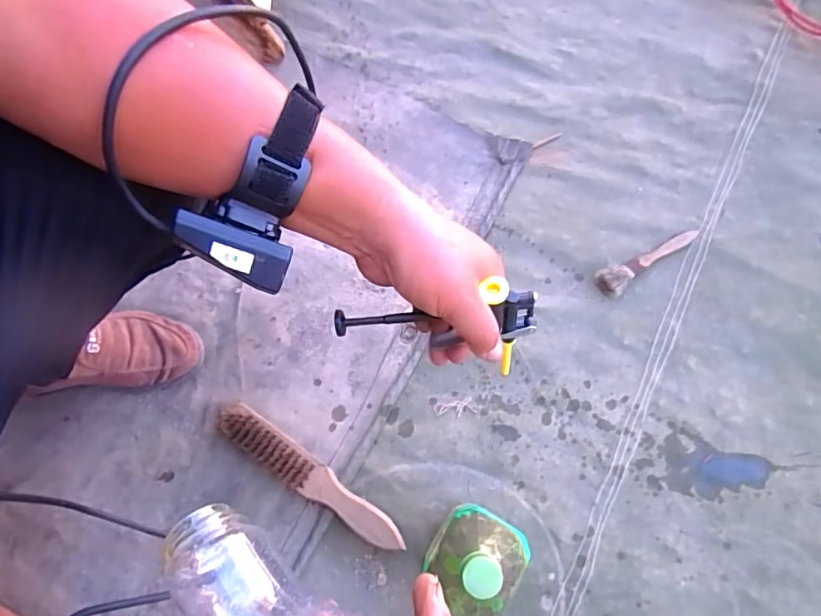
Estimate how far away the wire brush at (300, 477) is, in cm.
59.3
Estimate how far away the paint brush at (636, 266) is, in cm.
67.0
